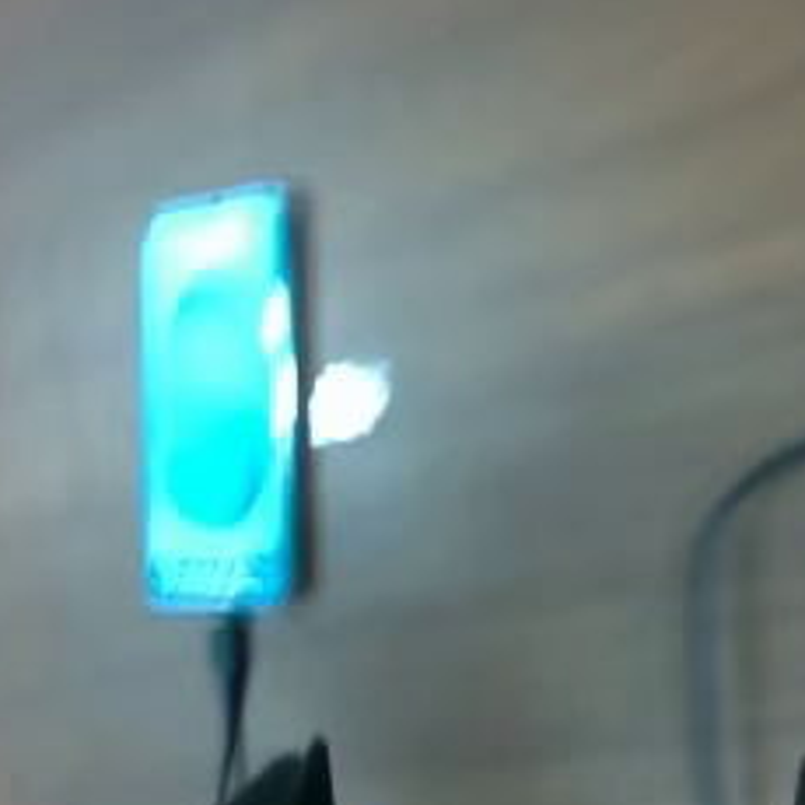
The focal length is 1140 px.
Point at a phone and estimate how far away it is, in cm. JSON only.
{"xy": [225, 330], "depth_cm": 40.9}
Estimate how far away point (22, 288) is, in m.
0.469
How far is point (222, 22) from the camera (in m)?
0.429
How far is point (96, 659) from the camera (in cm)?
43.6
